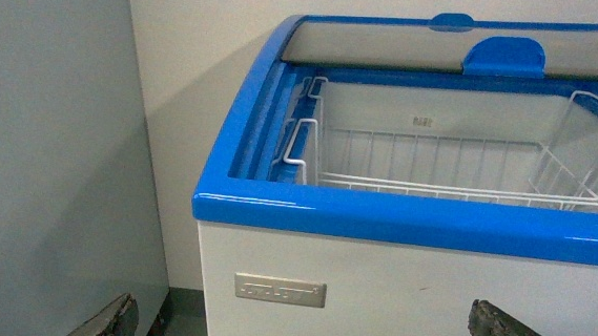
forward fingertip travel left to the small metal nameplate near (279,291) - 0.186 m
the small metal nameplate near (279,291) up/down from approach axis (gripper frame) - down: 0.144 m
